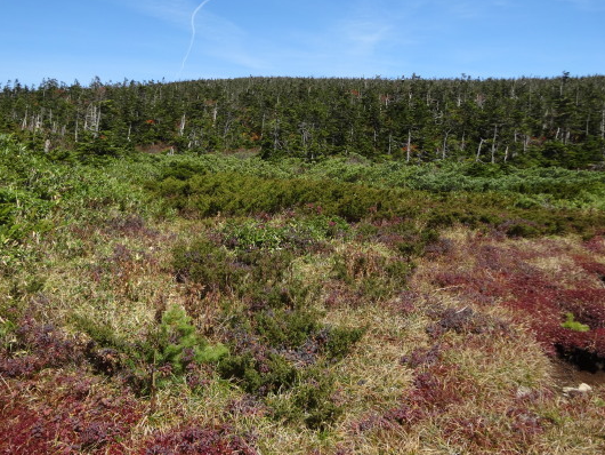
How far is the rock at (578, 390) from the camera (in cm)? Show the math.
Edge pixels: (562, 392), (592, 387)
Actual size ≈ 32.4 cm
Apparent size = √((592 − 562)² + (392 − 387)²) = 30 px
Focal length ≈ 380 px
Depth = focal length × actual size ÷ apparent size = 380 × 32.4 ÷ 30 = 410.4 cm
